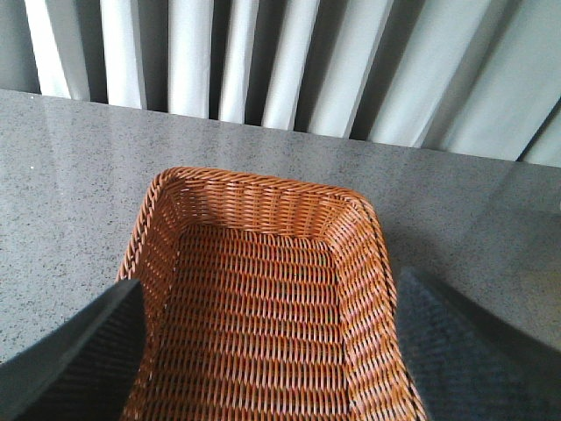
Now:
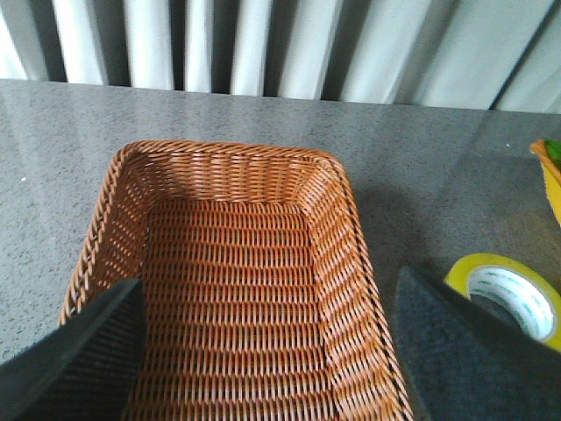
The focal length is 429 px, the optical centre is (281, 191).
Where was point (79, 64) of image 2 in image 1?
[121, 88]
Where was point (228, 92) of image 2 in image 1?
[260, 124]
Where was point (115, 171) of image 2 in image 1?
[154, 194]
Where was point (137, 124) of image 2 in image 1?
[172, 149]
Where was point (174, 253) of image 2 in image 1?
[203, 279]
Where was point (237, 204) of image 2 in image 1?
[265, 236]
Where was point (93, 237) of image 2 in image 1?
[130, 257]
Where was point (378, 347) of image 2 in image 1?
[406, 396]
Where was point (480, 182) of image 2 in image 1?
[507, 234]
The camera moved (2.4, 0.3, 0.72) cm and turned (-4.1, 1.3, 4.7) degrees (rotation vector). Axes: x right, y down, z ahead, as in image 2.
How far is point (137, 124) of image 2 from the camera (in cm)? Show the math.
Match in image 1: (172, 149)
Lens distortion: small
Without the rotation = (172, 149) rotated by (4.1, -1.3, -4.7) degrees = (156, 127)
Disparity in x = 156 − 137 = 19 px
Pixels from centre = 156 − 281 = -125 px
Depth = (focal length × move right − pixels from centre × move ahead) / disparity = (429 × 2.4 − (-125) × 0.72) / 19 = (1029.6 − (-90)) / 19 = 1119.6 / 19 = 58.9 cm
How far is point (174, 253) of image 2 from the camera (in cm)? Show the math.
Match in image 1: (203, 279)
Lens distortion: small
Without the rotation = (203, 279) rotated by (4.1, -1.3, -4.7) degrees = (200, 254)
Disparity in x = 200 − 174 = 26 px
Pixels from centre = 200 − 281 = -81 px
Depth = (focal length × move right − pixels from centre × move ahead) / disparity = (429 × 2.4 − (-81) × 0.72) / 26 = (1029.6 − (-58.32)) / 26 = 1087.92 / 26 = 41.8 cm
